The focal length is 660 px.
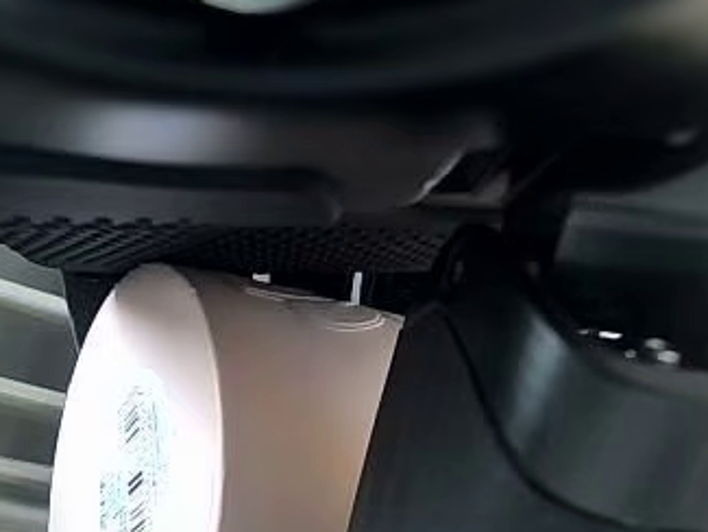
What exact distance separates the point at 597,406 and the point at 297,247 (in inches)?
2.21

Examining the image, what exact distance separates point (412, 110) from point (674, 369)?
30mm

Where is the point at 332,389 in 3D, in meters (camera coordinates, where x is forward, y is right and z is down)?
(0.105, -0.003, 0.020)

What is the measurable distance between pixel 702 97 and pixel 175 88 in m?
0.04

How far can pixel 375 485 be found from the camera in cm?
7.2

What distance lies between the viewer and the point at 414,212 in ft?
0.26

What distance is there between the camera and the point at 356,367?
10.8 cm

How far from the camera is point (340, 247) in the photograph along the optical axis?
0.10 m

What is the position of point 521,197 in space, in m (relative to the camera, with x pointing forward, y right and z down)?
(0.066, 0.015, -0.006)

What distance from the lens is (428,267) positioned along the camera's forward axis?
97 millimetres

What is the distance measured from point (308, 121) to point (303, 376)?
2.14 inches

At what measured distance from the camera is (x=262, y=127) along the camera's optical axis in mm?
59

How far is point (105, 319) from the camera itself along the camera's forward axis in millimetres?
115

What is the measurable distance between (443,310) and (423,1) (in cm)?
2.8

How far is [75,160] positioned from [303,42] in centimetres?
2.3

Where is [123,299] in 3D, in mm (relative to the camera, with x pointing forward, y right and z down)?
(114, -41, 6)

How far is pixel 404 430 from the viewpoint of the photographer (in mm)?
70

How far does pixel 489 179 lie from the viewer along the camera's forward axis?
2.64 inches
